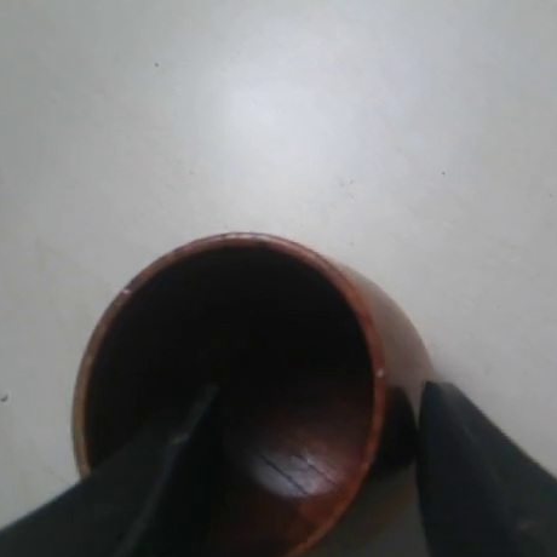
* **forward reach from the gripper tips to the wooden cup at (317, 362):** 2.2in.
